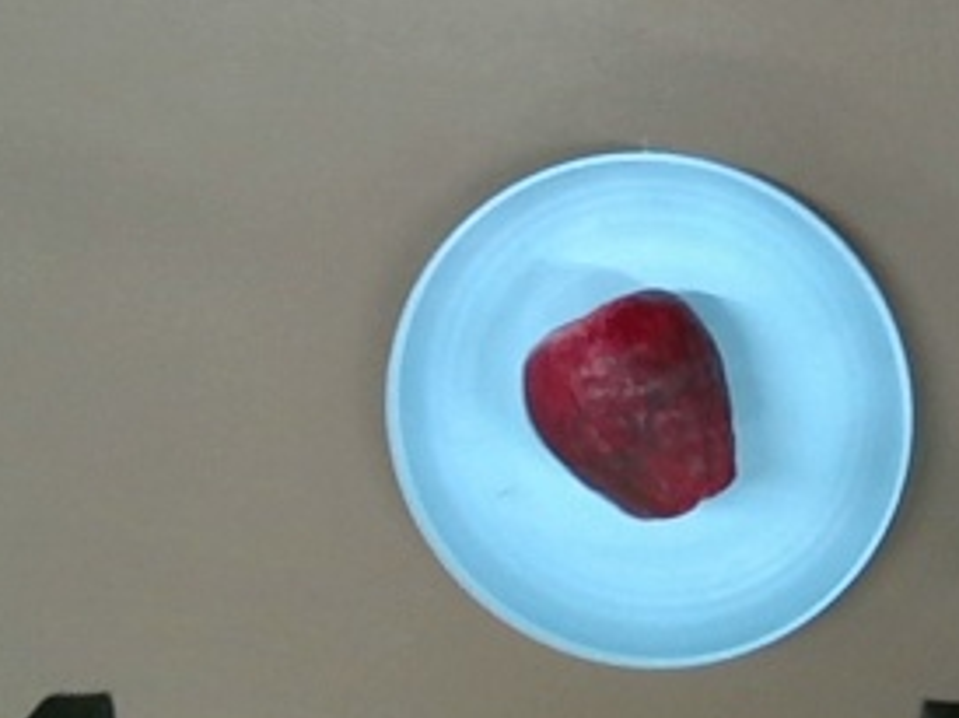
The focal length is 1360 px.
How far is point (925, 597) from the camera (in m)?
0.528
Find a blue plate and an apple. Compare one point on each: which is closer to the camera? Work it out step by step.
Blue plate: at (488, 534), depth ≈ 54.0 cm
Apple: at (635, 401), depth ≈ 46.5 cm
Depths: 46.5 < 54.0
Answer: apple
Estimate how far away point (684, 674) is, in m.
0.549
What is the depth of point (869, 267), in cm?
51.4
